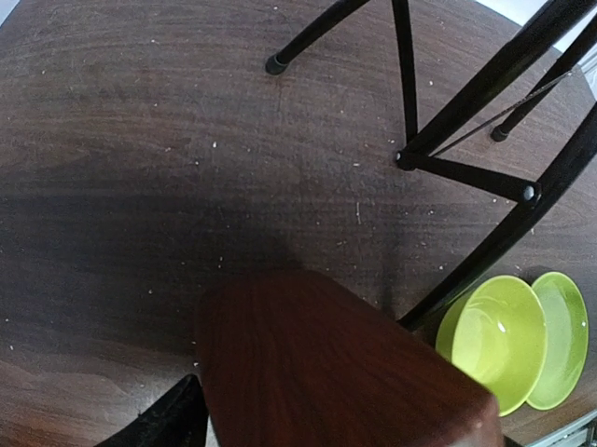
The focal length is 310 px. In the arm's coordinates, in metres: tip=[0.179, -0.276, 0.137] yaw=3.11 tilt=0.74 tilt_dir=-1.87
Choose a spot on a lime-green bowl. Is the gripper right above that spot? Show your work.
Lime-green bowl: pixel (561, 298)
Going straight down, the gripper lands at: (267, 354)
Offset right in the image ≈ 0.330 m
Offset up in the image ≈ 0.030 m
Image right, in the arm's axes = (cos(yaw), sin(yaw)) = (cos(3.11), sin(3.11)) = (-1.000, 0.032)
Image up, in the arm's axes = (-sin(yaw), cos(yaw)) = (-0.032, -1.000)
Move = offset right × image right + offset up × image up = 0.330 × (-1.000, 0.032) + 0.030 × (-0.032, -1.000) = (-0.331, -0.019) m
Target = tip + move = (0.179, -0.276) + (-0.331, -0.019) = (-0.152, -0.295) m
Distance to move = √((-0.331)² + (-0.019)²) = 0.332 m
Lined up (within 0.02 m)? 0.332 ≥ 0.02, so no
